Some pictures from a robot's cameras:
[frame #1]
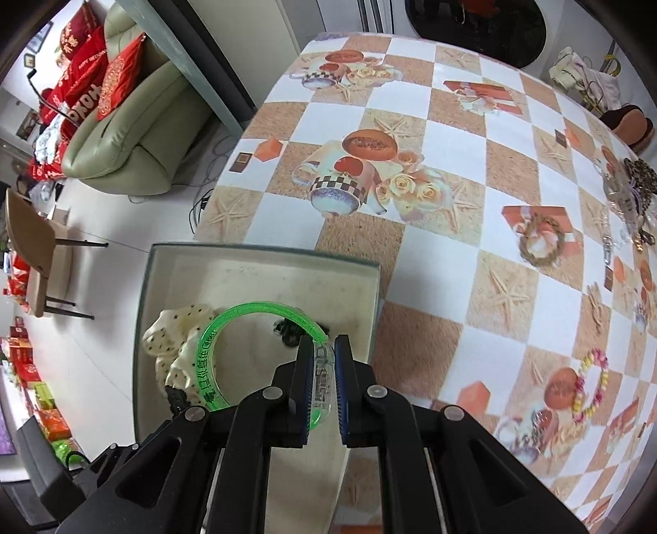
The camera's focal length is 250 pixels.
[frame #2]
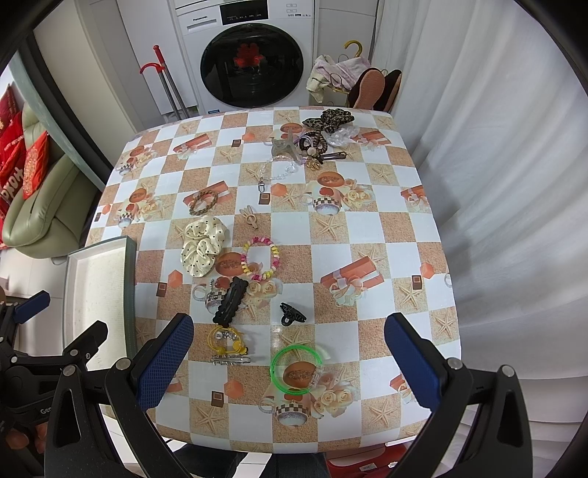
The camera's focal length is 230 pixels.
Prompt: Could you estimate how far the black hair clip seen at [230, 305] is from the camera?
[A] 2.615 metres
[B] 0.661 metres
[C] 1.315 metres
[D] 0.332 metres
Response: [D]

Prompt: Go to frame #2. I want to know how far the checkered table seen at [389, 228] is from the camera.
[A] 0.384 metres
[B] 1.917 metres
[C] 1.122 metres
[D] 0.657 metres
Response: [A]

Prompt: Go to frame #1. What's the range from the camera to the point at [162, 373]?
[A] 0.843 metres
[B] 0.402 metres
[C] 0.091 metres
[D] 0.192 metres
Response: [D]

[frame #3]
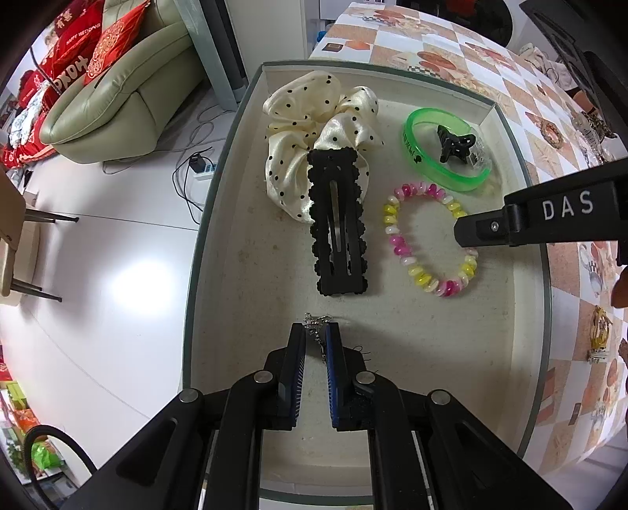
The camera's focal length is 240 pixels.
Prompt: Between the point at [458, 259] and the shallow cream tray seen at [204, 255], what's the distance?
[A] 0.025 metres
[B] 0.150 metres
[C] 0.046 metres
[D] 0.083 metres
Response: [B]

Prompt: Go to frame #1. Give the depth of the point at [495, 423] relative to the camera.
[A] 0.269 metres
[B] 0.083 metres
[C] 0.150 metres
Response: [C]

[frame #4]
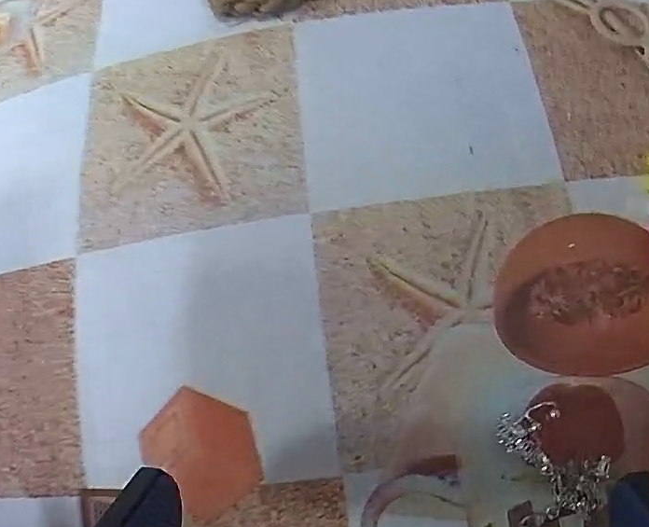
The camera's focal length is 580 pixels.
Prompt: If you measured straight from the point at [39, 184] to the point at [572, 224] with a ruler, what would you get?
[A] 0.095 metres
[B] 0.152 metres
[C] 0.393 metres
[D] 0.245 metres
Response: [B]

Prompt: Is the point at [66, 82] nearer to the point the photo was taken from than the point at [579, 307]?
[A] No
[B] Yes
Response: [A]

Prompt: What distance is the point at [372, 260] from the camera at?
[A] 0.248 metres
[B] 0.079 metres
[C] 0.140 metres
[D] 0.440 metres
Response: [C]

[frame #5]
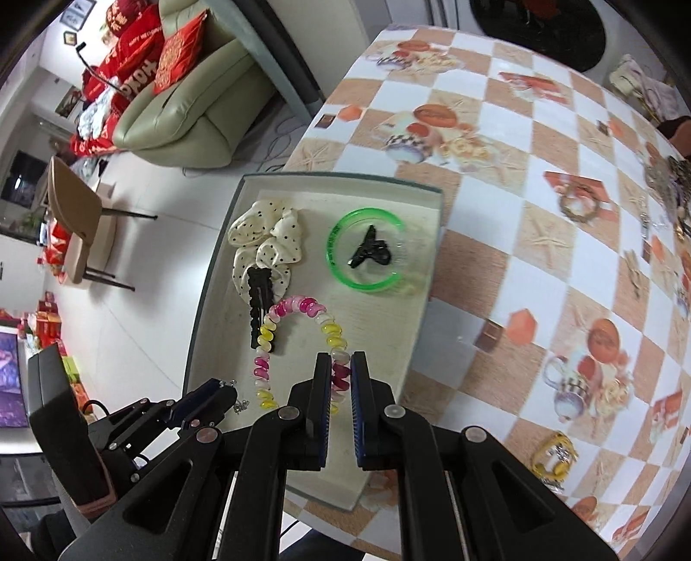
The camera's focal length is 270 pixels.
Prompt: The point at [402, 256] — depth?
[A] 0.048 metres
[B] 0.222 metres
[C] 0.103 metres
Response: [B]

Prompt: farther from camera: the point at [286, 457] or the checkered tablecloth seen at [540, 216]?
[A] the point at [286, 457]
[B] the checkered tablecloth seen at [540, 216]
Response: [B]

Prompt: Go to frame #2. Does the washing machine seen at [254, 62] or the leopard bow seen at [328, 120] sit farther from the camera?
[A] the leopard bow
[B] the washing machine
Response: [B]

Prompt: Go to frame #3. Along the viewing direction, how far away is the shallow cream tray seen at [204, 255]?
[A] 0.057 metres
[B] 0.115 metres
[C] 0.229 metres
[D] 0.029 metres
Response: [B]

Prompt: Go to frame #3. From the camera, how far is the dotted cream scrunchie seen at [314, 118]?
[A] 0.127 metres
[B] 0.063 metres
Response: [A]

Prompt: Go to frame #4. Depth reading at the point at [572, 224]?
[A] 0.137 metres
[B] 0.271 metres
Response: [A]

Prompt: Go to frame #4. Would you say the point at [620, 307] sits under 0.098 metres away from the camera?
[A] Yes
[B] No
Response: [B]

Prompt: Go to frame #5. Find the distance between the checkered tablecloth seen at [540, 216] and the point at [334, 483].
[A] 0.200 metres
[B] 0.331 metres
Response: [B]

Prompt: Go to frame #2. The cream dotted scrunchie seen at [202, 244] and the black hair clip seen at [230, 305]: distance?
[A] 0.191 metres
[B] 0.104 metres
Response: [B]

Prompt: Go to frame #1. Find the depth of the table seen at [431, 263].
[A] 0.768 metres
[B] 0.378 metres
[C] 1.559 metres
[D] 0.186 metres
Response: [D]

